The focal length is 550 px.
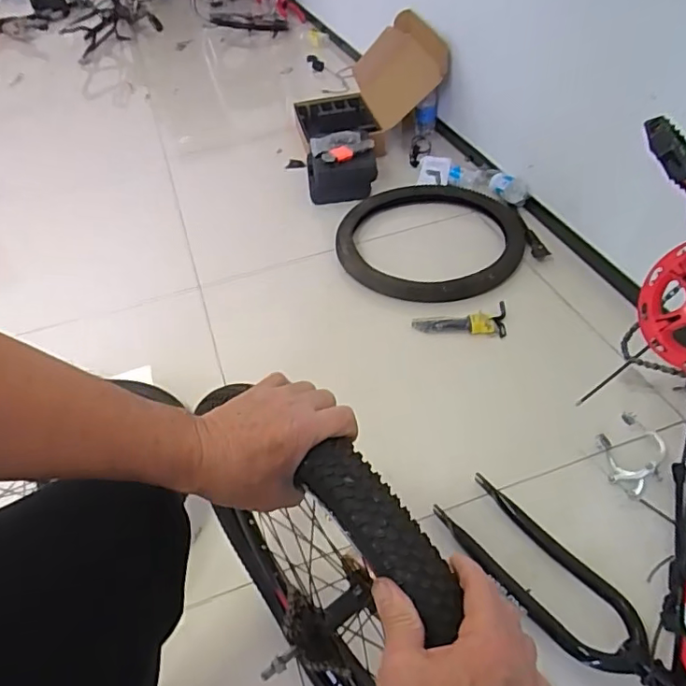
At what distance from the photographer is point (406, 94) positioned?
1.841 m

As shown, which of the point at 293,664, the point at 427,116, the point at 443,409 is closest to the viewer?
the point at 293,664

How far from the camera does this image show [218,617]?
32.93 inches

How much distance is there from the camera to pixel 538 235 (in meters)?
1.335

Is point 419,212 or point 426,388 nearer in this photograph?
point 426,388

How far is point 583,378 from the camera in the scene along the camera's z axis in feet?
3.333

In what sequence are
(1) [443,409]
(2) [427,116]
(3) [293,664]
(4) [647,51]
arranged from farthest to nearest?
(2) [427,116], (4) [647,51], (1) [443,409], (3) [293,664]

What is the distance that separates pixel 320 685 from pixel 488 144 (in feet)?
4.845

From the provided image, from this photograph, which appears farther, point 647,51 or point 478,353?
point 647,51

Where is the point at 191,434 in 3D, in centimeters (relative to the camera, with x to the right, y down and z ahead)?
(-11.0, 6.6, 39.7)

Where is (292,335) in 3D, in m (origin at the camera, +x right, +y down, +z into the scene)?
(-0.119, -0.017, 1.306)

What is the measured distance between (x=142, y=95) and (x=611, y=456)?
2.439 m

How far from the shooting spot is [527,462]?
0.957m

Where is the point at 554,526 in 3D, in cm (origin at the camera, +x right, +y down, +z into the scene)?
(35.0, 30.3, 90.5)

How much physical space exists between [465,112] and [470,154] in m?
0.124

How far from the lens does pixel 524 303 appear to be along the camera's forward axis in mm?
1199

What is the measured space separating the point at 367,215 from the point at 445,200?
8.50 inches

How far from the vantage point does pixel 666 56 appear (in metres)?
1.368

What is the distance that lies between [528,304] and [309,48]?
1.743 metres

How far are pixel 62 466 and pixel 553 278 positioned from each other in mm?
1175

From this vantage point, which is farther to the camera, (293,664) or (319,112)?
(319,112)

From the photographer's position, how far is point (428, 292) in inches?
49.52

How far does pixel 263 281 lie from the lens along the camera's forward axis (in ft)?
4.594
